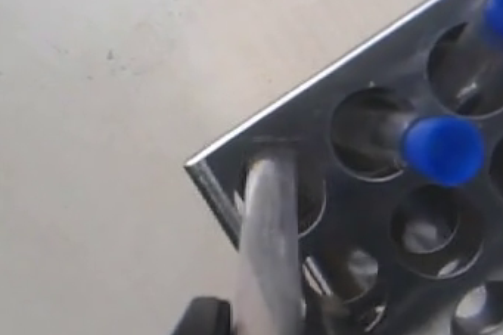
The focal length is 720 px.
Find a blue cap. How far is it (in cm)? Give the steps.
Pixel: (443, 148)
Opposite edges: (401, 151), (484, 151)
Size in the image = 484 − 401 = 83 px
Real size ≈ 1.5 cm
Depth = focal length × real size ÷ size in the image = 720 × 1.5 ÷ 83 = 13.0 cm
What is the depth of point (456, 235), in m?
0.168
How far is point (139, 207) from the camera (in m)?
0.257
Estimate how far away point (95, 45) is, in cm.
25.8
